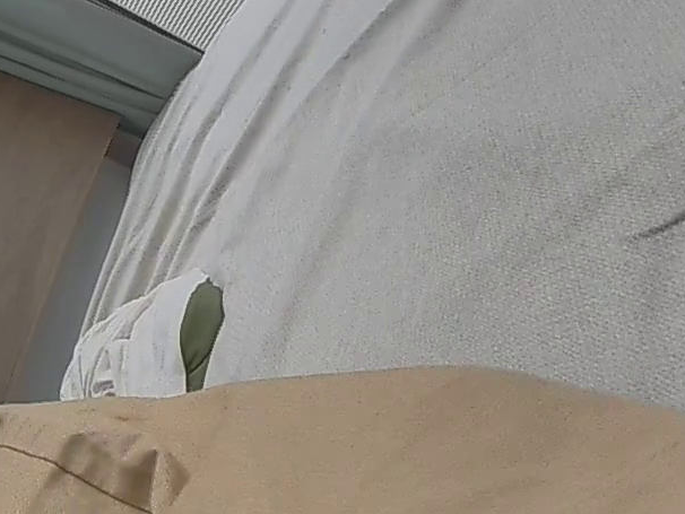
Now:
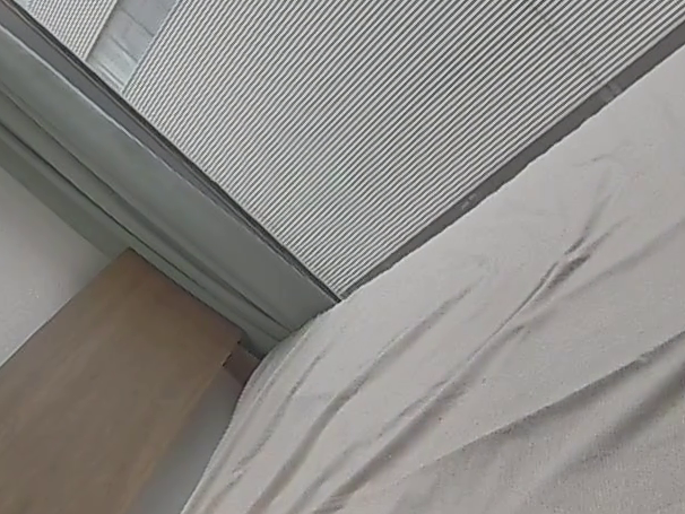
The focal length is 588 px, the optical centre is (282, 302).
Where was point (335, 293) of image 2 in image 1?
[200, 46]
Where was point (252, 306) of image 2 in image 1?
[122, 85]
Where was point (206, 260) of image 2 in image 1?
[58, 48]
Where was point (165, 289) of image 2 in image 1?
[27, 94]
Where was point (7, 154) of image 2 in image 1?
out of view
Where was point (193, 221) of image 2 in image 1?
[32, 10]
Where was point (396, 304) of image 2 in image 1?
[251, 22]
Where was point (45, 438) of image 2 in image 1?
out of view
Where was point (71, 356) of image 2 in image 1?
out of view
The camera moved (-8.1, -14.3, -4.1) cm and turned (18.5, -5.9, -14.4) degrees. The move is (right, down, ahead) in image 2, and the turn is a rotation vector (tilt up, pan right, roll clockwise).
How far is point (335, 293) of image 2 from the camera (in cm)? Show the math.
Same point in image 1: (200, 46)
Lens distortion: too large to triangulate
Depth ≈ 151.2 cm
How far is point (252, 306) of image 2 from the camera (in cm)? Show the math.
Same point in image 1: (122, 85)
Lens distortion: too large to triangulate
Depth ≈ 150.4 cm
